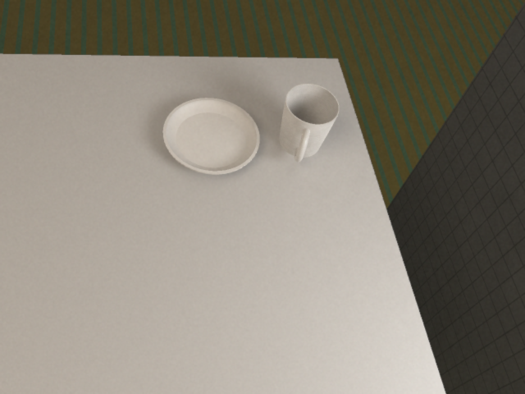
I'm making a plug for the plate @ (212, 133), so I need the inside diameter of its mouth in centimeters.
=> Approx. 12.4 cm
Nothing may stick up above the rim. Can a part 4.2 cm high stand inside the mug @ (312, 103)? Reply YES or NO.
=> YES
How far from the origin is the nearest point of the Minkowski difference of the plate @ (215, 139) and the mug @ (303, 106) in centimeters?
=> Approx. 3.0 cm
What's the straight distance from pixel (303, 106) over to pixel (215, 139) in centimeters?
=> Approx. 13.4 cm
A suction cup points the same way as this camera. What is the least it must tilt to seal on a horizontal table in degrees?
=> Approx. 35°
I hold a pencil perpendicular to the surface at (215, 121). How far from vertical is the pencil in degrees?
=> Approx. 0°
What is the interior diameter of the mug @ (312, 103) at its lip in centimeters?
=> Approx. 7.0 cm
